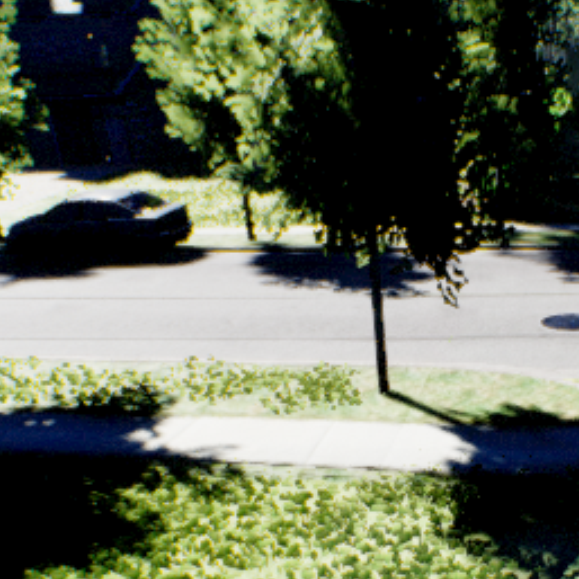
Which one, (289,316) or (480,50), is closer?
(480,50)

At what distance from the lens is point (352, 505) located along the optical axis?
6573mm

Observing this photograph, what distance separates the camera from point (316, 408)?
913cm

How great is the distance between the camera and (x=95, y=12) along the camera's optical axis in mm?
40788

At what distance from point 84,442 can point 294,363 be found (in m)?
3.20

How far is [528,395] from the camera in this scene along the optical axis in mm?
8713

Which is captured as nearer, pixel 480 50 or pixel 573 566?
pixel 573 566

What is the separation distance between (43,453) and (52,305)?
809 cm

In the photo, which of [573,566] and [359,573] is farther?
[359,573]

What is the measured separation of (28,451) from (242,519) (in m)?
3.39

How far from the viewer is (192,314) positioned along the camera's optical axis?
48.3ft

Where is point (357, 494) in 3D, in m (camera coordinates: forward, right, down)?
(6.78, 0.65, 1.98)

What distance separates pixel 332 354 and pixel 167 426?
3243 mm

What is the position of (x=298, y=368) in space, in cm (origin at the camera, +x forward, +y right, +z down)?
(1071, 17, 119)

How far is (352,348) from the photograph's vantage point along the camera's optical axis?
11722 mm

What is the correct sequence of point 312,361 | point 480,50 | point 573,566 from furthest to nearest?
point 312,361, point 480,50, point 573,566

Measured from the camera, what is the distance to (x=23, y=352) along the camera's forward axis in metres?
13.4

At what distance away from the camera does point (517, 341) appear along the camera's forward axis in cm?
1107

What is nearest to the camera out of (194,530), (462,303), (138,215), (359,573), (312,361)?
(359,573)

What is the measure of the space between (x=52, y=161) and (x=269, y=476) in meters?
39.4

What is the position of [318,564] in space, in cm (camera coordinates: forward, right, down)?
(563, 22, 222)

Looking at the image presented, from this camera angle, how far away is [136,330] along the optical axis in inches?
553

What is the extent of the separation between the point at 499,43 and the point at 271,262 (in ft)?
24.5
